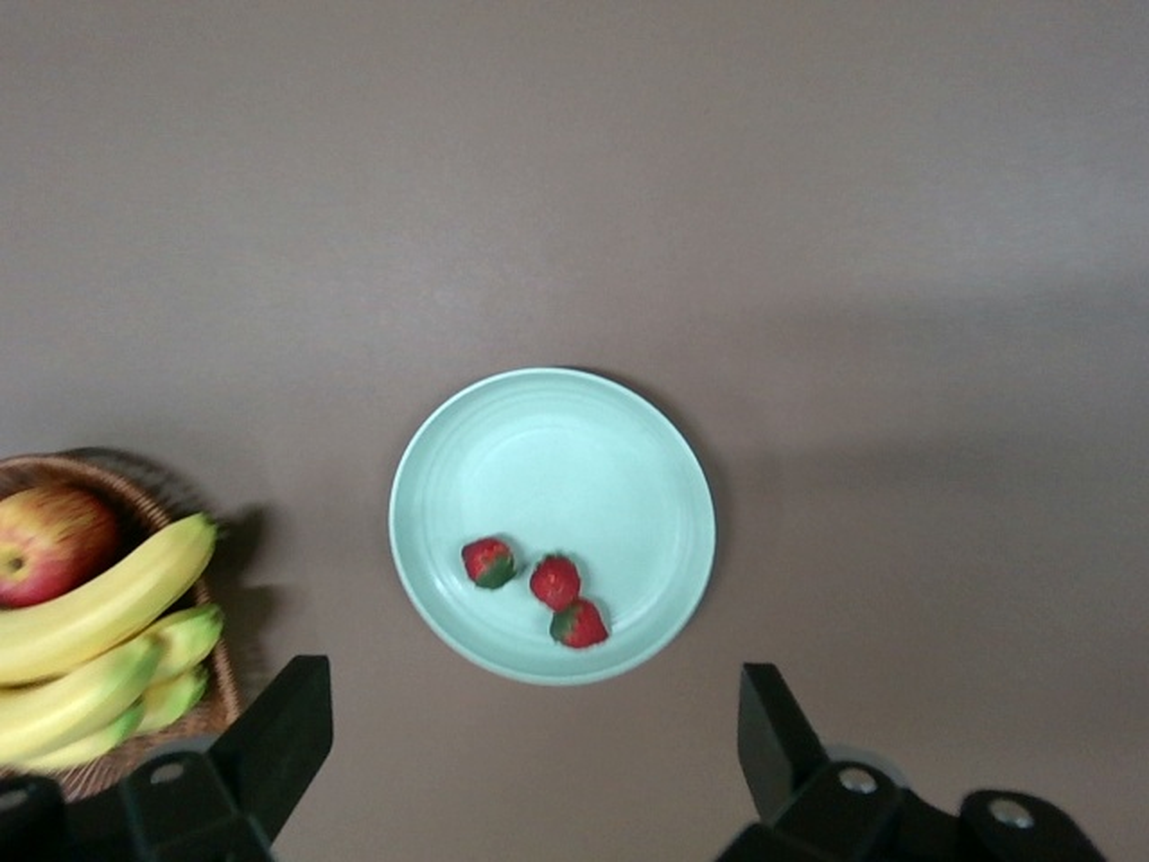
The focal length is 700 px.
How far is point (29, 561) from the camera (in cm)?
40.9
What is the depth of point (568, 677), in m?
0.436
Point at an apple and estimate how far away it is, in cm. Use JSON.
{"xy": [45, 545], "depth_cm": 40.8}
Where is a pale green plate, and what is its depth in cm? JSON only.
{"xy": [611, 451], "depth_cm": 42.8}
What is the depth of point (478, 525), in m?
0.446
